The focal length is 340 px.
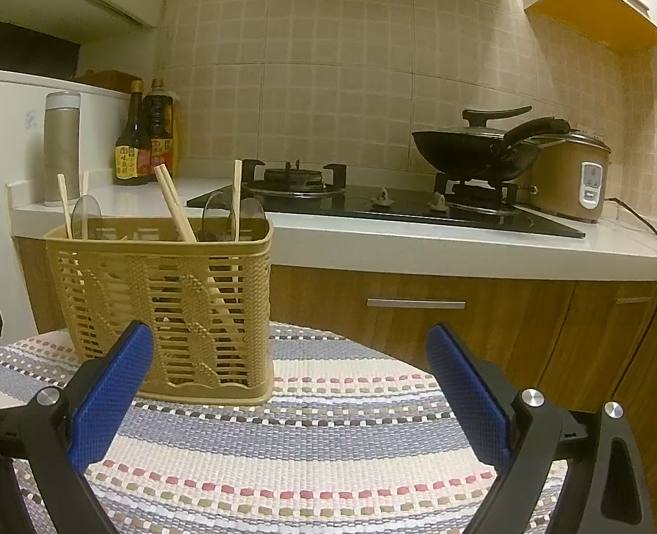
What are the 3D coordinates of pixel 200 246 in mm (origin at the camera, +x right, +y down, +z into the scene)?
(-85, -13, 213)

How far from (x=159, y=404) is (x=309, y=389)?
0.446 feet

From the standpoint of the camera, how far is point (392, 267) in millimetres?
437

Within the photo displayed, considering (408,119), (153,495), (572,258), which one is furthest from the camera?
(408,119)

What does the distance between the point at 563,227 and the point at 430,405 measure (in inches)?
19.90

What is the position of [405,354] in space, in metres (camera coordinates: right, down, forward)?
(0.120, 0.135, 0.502)

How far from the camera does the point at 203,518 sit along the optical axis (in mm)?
161

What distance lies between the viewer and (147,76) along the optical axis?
0.844 meters

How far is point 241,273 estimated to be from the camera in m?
0.227

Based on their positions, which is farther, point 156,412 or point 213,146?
point 213,146

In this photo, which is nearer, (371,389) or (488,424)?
(488,424)

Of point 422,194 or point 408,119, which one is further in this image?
point 408,119

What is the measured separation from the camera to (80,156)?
1.975 feet

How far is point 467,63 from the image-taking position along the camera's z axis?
2.836ft

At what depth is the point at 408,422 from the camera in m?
0.261

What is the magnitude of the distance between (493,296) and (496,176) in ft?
1.028

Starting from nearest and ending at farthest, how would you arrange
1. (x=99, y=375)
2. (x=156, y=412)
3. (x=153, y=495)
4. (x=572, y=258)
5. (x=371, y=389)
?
(x=99, y=375) → (x=153, y=495) → (x=156, y=412) → (x=371, y=389) → (x=572, y=258)

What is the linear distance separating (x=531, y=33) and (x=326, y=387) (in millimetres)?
1268

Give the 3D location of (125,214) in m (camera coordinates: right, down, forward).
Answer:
(-0.291, -0.071, 0.422)

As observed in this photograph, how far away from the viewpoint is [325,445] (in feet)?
0.779

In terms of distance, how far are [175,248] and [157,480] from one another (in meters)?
0.169

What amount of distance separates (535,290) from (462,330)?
13.8 cm

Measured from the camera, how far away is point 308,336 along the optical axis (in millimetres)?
379
